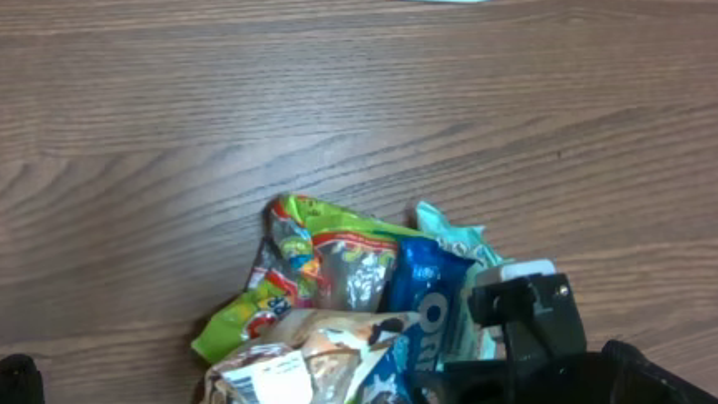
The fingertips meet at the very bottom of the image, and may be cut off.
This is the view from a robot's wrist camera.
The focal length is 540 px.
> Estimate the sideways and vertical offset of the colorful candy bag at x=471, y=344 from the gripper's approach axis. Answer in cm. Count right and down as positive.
[10.5, 18.4]
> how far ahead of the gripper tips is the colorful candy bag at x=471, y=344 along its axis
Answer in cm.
21.9
